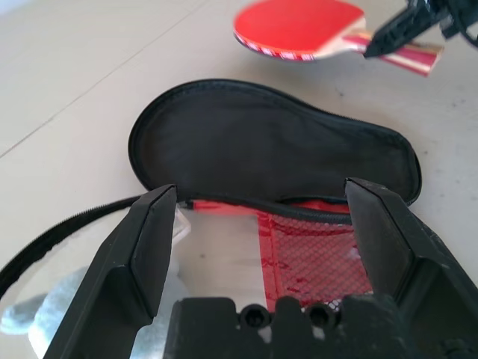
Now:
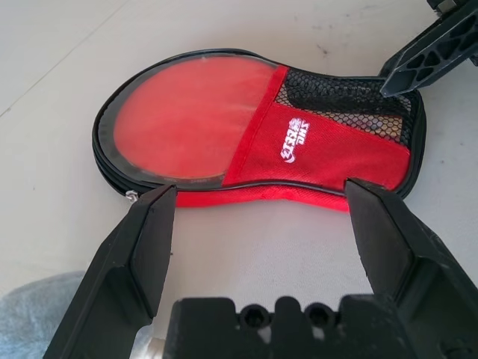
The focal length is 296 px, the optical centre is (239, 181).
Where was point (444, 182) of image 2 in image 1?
[444, 217]
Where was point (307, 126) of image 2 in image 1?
moved
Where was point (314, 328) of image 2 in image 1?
on the gripper
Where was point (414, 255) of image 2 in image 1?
on the gripper
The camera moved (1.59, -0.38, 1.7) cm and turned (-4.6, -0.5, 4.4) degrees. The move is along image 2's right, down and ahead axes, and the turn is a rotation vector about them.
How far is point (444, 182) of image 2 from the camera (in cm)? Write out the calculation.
Same point in image 1: (444, 217)
Lens distortion: small
With the camera's turn undone = (444, 217) rotated by (4.6, 0.5, -4.4) degrees = (448, 177)
Parallax in y = 177 − 182 = -5 px, too small to triangulate
Depth by eye ≈ 22.3 cm
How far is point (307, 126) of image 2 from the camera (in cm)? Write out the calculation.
Same point in image 1: it moved, so can't triangulate
Depth by eye ≈ 22.8 cm
